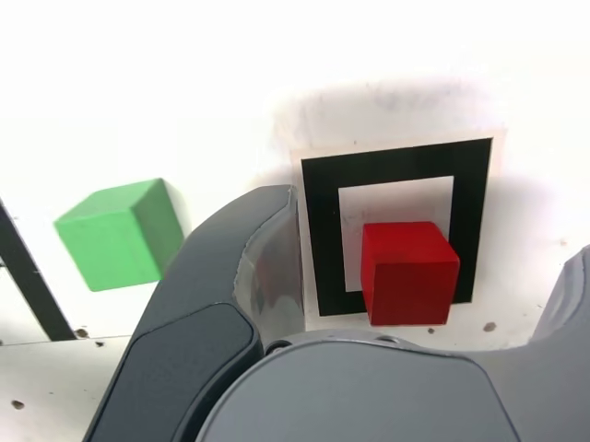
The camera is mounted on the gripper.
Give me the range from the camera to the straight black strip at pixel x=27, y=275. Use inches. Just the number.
8.8
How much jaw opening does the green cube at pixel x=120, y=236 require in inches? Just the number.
2.1
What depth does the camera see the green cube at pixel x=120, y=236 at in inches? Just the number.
6.4
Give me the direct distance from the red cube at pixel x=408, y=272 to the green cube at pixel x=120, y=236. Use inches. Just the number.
5.3
